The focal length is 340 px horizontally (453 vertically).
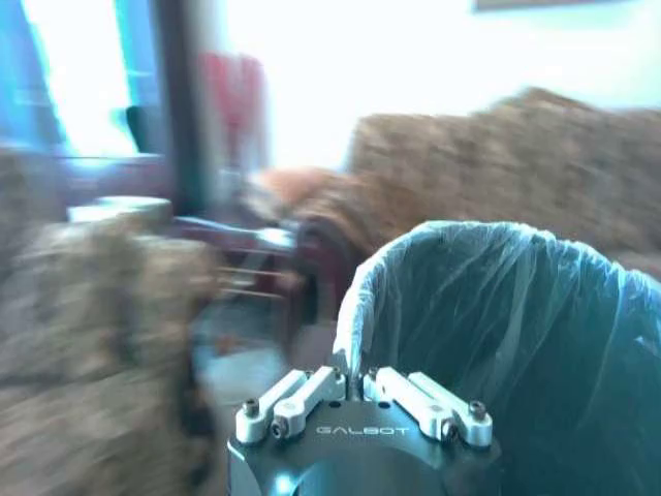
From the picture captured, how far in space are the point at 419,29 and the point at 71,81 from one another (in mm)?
2198

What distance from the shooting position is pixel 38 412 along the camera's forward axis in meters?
0.90

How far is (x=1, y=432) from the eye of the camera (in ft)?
2.80

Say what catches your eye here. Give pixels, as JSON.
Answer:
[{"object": "bin", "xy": [506, 342]}]

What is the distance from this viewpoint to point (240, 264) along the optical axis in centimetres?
166.5

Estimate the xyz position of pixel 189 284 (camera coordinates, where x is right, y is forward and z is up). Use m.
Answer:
(-0.453, 1.044, -0.076)

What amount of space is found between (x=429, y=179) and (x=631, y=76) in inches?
44.74

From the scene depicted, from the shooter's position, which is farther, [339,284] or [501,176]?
[501,176]

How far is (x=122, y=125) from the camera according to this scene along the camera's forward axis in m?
2.11

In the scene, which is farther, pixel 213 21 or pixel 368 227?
pixel 213 21

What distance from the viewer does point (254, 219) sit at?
191.4 cm

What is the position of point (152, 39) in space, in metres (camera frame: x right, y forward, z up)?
(-1.048, 1.914, 0.914)

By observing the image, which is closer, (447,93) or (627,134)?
(627,134)

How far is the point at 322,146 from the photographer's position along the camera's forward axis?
223.3cm

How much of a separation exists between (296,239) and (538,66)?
1547mm

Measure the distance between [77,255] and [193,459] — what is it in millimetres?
602

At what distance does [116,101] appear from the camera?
209.1 centimetres

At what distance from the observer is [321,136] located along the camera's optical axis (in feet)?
7.29
